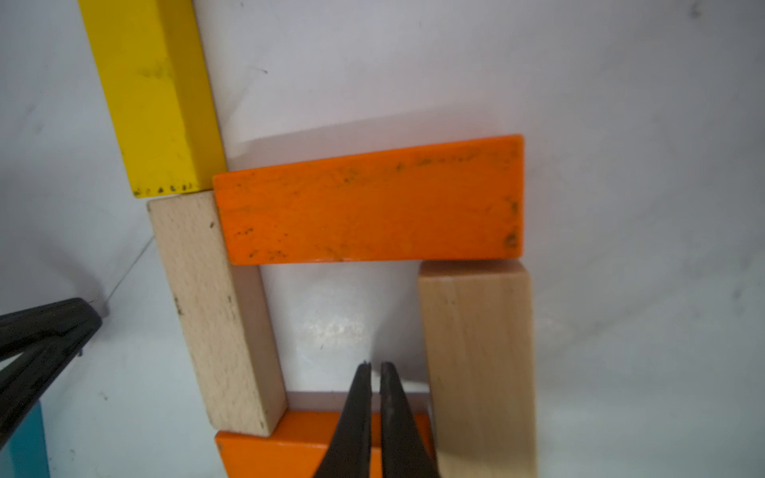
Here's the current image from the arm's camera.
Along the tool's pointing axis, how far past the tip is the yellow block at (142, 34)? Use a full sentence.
In the pointing direction, the distance still to close between the jaws and the yellow block at (142, 34) is 31 millimetres.
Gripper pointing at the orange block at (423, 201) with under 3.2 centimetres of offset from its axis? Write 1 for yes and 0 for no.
0
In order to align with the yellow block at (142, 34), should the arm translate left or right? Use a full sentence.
Compared with the jaws, the yellow block at (142, 34) is off to the left.
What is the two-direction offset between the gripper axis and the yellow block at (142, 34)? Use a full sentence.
In gripper coordinates, pointing the fingers straight at the yellow block at (142, 34) calls for a shift of 69 millimetres to the left and 101 millimetres up.
